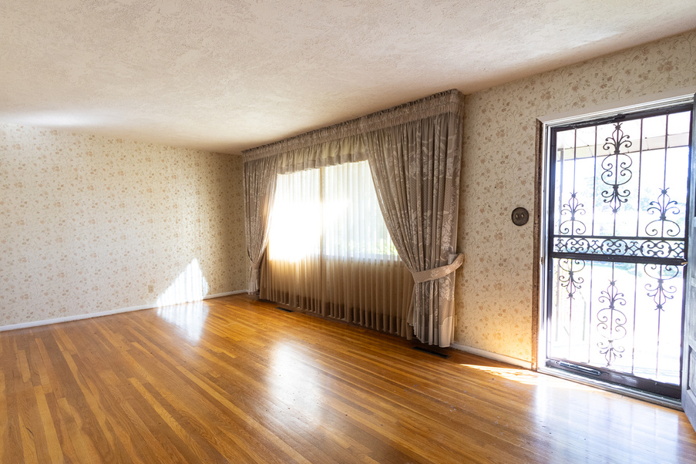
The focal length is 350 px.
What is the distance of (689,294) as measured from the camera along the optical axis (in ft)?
7.84

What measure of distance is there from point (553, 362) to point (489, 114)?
2369 mm

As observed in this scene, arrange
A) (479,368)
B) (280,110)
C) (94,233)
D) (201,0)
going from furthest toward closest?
(94,233), (280,110), (479,368), (201,0)

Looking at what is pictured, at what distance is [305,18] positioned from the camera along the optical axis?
2.21 metres

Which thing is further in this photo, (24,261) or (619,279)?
(24,261)

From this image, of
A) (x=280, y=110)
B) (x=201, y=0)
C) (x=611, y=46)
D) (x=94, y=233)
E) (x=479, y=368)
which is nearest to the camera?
(x=201, y=0)

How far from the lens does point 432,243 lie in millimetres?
3686

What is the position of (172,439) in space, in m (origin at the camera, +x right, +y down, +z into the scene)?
(-1.10, 1.30, 2.16)

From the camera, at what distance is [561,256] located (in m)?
3.16

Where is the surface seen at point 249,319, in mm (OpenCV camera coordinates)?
(-1396, 1238, 4917)

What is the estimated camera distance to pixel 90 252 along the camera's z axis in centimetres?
506

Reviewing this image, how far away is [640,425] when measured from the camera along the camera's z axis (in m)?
2.33

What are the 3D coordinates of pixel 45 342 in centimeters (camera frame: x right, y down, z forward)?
(-353, 129, 401)

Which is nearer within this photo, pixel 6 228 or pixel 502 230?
pixel 502 230

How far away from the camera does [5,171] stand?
4.43 meters

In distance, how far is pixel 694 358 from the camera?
2.28 metres

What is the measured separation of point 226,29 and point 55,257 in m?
4.42

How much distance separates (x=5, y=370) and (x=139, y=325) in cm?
149

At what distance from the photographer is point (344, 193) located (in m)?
4.70

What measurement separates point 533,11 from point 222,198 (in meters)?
5.64

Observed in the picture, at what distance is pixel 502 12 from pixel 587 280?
2285 millimetres

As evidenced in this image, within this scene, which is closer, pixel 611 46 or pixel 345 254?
pixel 611 46

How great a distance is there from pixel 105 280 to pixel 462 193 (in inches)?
205
